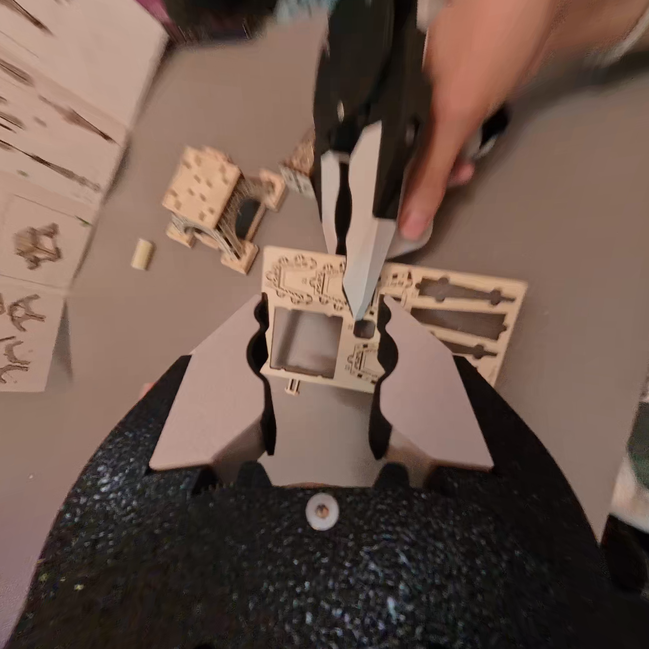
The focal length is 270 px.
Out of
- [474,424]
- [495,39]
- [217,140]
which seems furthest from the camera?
[217,140]

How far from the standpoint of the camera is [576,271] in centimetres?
18.6

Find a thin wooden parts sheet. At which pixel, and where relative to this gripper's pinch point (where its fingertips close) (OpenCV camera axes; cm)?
(439, 354), offset (3.9, 2.5, -5.9)

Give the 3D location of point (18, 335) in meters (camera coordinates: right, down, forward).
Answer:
(-0.256, 0.009, 0.228)

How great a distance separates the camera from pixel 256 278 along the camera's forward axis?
22.8cm

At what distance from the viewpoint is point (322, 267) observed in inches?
6.76

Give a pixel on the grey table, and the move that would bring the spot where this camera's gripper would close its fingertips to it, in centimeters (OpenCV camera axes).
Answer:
(210, 105), offset (-10.1, -18.0, 8.9)

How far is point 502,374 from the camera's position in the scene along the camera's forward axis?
0.192 meters

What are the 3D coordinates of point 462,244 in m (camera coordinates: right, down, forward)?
(0.102, -0.059, 0.200)

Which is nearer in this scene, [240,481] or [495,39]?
[240,481]

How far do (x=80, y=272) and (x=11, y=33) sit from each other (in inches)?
6.83

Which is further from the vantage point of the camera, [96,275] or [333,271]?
[96,275]

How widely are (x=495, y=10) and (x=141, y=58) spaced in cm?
28.0

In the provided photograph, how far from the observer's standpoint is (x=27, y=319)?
235 millimetres

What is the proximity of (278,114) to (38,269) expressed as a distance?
0.249 m

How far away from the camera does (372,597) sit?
0.133 ft

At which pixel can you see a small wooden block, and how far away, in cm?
[142, 253], 23.9 cm

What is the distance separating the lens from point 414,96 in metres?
0.115

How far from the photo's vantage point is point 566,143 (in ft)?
0.624

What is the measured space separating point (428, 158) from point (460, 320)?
0.110 m
